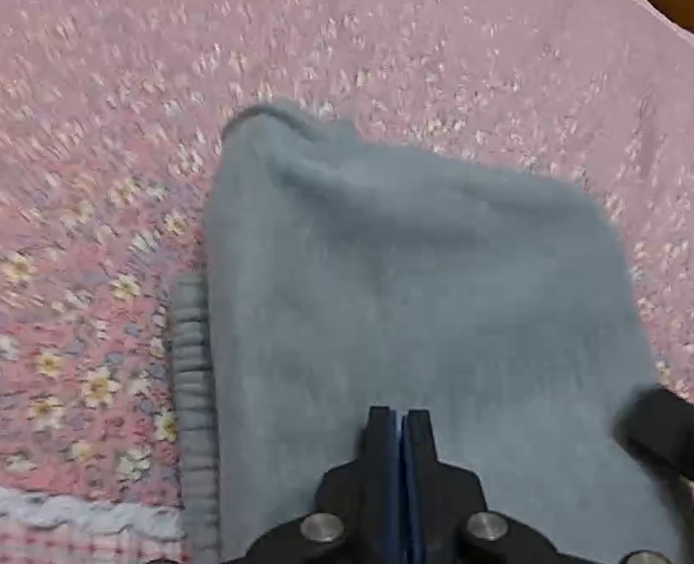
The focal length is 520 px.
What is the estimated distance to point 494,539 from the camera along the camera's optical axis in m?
0.07

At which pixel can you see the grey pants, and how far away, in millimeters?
(409, 306), 152 millimeters

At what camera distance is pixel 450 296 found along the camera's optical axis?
0.15 metres

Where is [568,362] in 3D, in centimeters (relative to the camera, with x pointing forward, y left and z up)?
(15.2, -6.9, -2.5)

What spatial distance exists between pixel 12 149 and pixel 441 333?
0.725 feet

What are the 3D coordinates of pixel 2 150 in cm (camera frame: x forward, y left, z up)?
(21.2, 17.2, 6.5)

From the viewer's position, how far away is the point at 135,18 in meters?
0.32

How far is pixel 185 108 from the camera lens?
0.27m

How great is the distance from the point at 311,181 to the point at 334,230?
0.02 metres

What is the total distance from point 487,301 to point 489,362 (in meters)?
0.02

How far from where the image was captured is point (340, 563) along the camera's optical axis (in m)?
0.07

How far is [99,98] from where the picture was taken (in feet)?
0.84

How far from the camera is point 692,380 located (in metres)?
0.23

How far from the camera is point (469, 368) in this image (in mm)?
146
